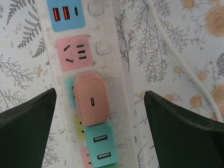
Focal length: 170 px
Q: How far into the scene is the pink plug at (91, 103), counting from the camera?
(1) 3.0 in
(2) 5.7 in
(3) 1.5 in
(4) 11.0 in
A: 2
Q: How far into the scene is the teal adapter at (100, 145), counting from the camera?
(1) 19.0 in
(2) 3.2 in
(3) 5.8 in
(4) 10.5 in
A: 3
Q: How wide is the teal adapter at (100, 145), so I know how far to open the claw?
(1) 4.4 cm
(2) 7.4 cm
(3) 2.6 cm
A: 3
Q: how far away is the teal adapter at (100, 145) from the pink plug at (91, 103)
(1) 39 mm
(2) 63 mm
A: 1
